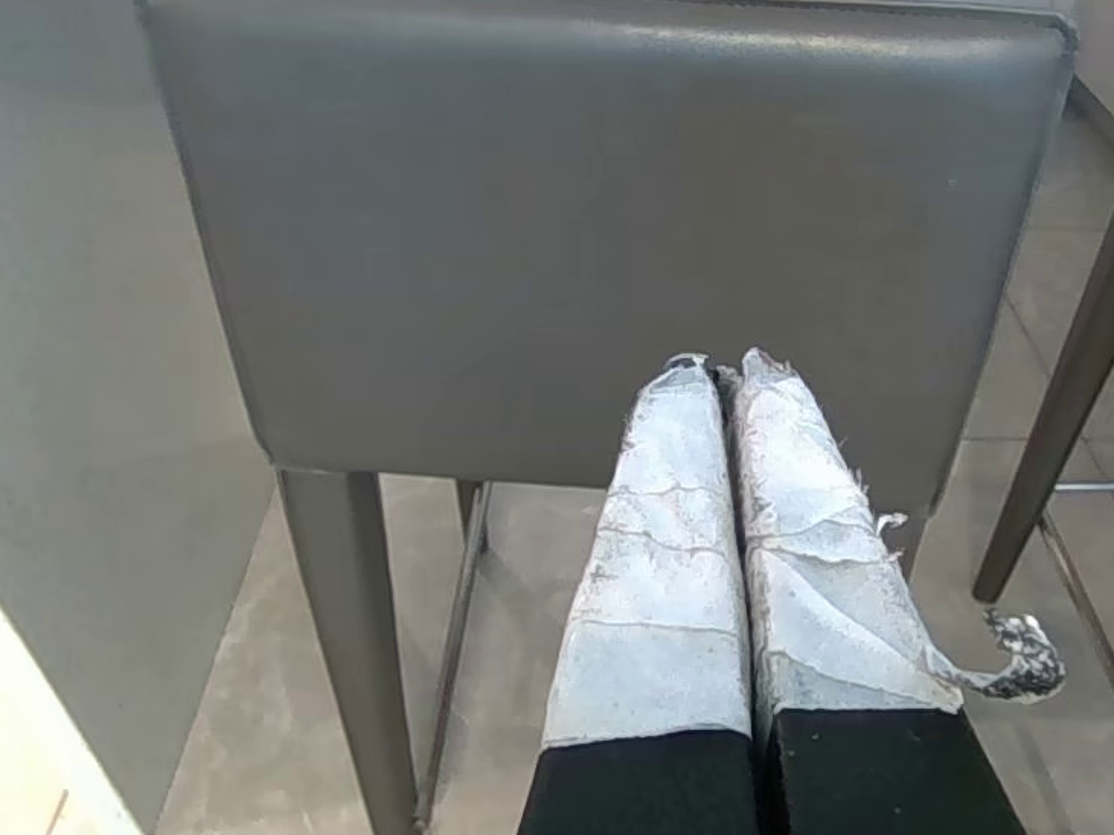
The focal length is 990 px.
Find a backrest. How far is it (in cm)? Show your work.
Position in the image: (544, 186)
Opposite edges: (194, 208), (1007, 264)
Apparent size = sqrt((1007 - 194)**2 + (264 - 208)**2) = 815 px
True size ~ 35.2 cm
Depth = focal length * true size / apparent size = 990 * 35.2 / 815 = 42.8 cm
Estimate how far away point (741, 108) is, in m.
0.376
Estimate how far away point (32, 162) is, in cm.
70.8
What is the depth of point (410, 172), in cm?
40.7
